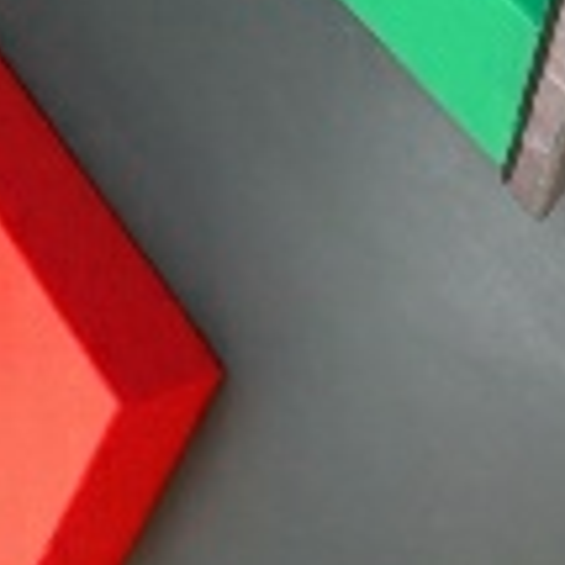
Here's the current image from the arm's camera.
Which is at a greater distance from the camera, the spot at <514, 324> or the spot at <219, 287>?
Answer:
The spot at <219, 287>
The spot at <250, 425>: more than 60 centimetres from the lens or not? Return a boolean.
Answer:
False
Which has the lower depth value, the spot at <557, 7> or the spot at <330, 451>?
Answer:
The spot at <557, 7>
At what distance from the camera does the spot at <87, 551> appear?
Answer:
25.5 centimetres
